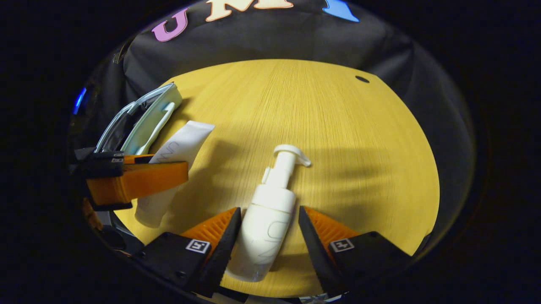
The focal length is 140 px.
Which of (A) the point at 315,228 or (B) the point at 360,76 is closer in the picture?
(A) the point at 315,228

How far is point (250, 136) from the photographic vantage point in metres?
0.224

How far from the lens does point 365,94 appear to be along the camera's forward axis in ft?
0.901

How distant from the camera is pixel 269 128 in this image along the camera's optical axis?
9.08 inches

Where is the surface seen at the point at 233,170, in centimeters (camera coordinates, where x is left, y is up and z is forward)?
(5.4, -2.3, 18.9)

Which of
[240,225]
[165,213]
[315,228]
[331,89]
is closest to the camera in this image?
[315,228]

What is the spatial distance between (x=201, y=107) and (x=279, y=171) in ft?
0.919

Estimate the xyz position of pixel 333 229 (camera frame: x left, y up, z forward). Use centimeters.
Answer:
(-5.5, -7.3, 9.4)

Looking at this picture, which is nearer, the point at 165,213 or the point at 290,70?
the point at 165,213

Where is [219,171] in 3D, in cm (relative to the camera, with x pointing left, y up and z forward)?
(7.5, -2.6, 18.8)

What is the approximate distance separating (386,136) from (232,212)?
30.4 cm

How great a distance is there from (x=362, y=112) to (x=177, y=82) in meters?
0.767

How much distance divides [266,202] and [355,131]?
206 millimetres

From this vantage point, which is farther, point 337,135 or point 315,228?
point 337,135

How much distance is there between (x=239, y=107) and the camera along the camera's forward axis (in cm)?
27.2

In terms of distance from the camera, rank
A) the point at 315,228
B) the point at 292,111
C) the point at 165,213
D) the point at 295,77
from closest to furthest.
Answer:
the point at 315,228 < the point at 165,213 < the point at 292,111 < the point at 295,77

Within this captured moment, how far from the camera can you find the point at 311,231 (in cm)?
9.5

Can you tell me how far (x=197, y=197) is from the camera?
0.548ft

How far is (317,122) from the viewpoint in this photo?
0.229 m

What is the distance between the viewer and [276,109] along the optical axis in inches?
10.13

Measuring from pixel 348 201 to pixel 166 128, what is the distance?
0.408 meters

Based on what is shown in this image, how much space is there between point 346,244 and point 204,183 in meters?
0.189

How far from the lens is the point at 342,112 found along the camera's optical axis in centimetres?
23.9
